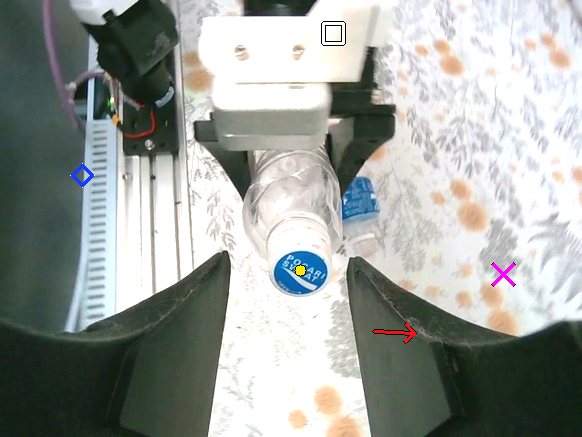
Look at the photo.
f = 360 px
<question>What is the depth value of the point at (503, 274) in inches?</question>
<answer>18.6</answer>
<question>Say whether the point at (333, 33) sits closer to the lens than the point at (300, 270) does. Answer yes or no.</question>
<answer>Yes</answer>
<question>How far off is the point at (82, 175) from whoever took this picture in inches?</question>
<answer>18.0</answer>
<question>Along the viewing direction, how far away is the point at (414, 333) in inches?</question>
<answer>2.8</answer>
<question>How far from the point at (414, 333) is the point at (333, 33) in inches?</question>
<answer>3.5</answer>
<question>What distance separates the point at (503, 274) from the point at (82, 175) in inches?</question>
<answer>22.3</answer>
